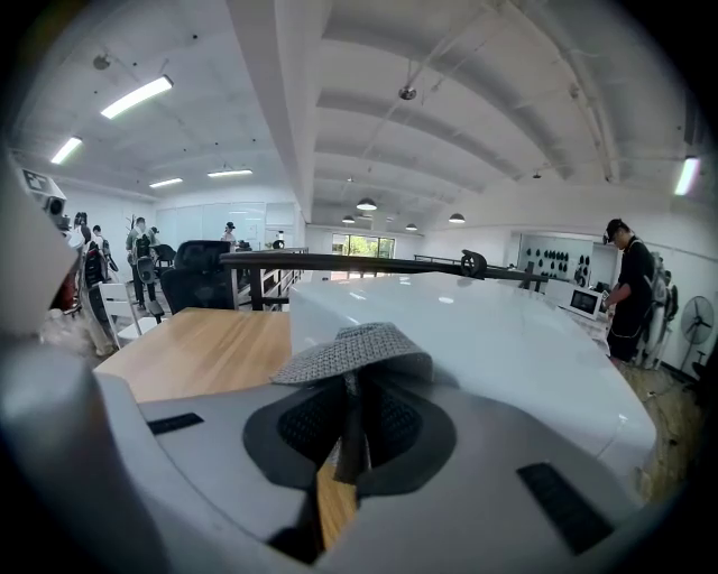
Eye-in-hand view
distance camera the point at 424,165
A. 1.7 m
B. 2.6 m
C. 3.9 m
C
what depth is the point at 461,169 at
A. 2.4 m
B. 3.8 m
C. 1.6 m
B
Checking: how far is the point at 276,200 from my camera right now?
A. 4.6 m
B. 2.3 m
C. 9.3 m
A
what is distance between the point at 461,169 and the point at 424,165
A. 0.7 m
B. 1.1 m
B
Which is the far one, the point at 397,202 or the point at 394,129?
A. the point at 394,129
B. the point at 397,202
B
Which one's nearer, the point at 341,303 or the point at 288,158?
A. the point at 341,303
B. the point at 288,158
A
